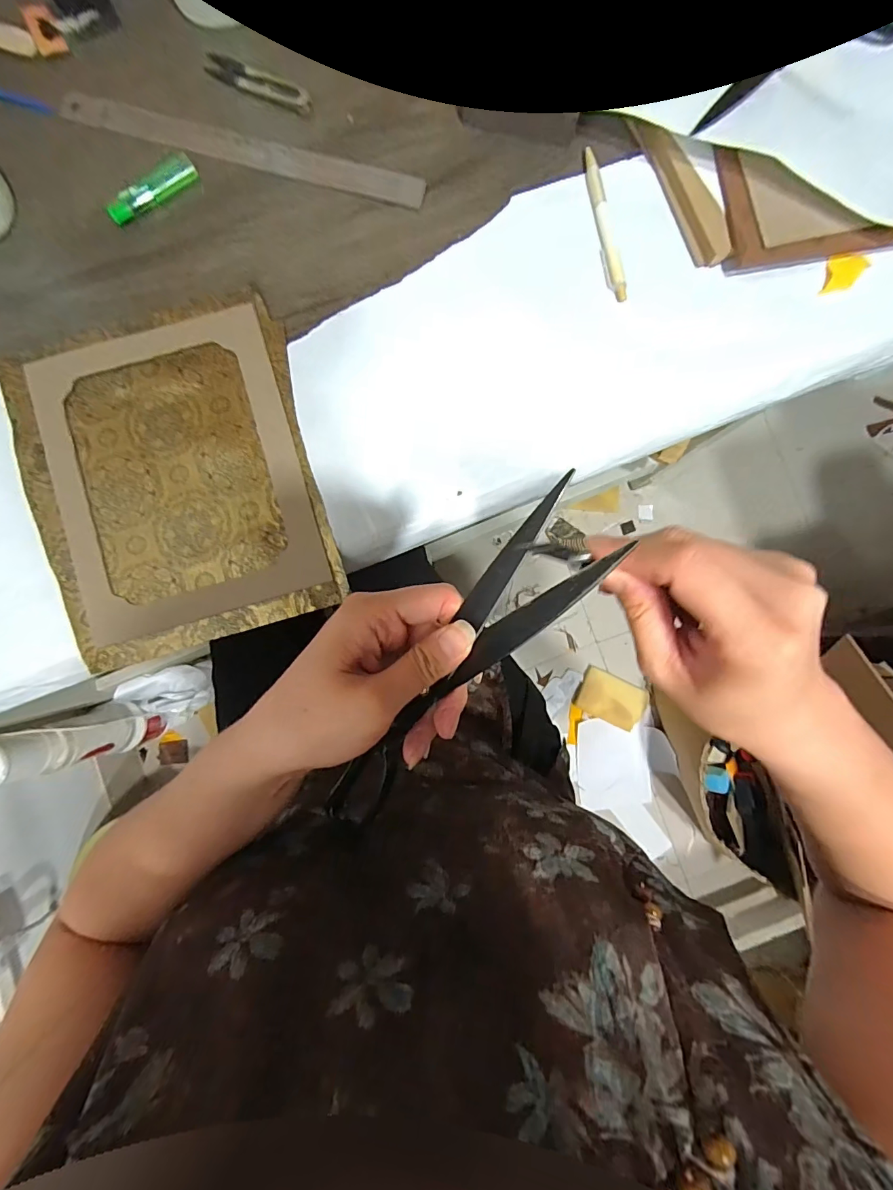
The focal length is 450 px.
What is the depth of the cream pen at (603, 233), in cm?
39.0
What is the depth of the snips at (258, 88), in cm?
39.7
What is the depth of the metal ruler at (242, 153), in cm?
38.9
